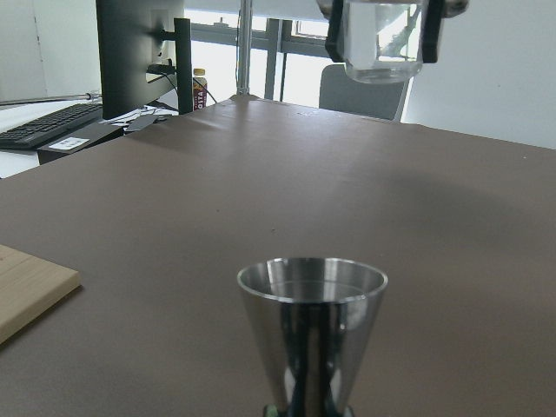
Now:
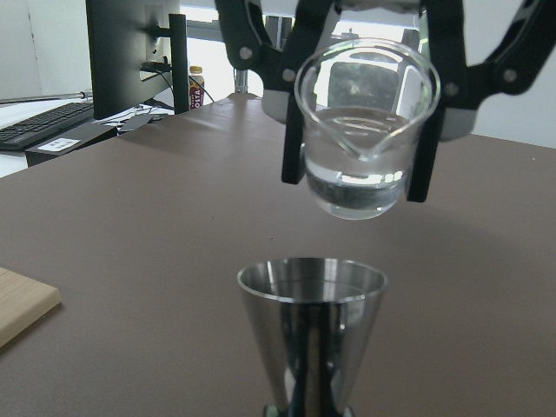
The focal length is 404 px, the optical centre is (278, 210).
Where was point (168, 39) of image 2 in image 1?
[173, 42]
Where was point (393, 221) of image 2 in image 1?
[389, 214]
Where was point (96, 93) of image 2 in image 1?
[105, 94]
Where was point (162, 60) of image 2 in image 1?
[167, 62]
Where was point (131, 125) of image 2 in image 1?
[137, 125]
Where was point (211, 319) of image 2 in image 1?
[218, 300]
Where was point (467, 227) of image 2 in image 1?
[458, 220]
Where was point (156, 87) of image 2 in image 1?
[162, 88]
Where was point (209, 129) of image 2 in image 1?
[213, 129]
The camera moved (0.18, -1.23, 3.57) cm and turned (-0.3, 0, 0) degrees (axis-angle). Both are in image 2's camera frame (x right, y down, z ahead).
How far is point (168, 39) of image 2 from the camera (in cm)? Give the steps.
Match in image 1: (173, 42)
Lens distortion: small
Corrected for the turn = (173, 42) rotated by (0.3, 0, 0) degrees = (173, 40)
Shift in x = 173 - 168 = 5 px, too small to triangulate
Depth ≈ 110.1 cm
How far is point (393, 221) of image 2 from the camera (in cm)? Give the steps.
Match in image 1: (389, 214)
Lens distortion: small
Corrected for the turn = (389, 214) rotated by (0.3, 0, 0) degrees = (389, 212)
Shift in y = 212 - 221 = -9 px, too small to triangulate
Depth ≈ 61.1 cm
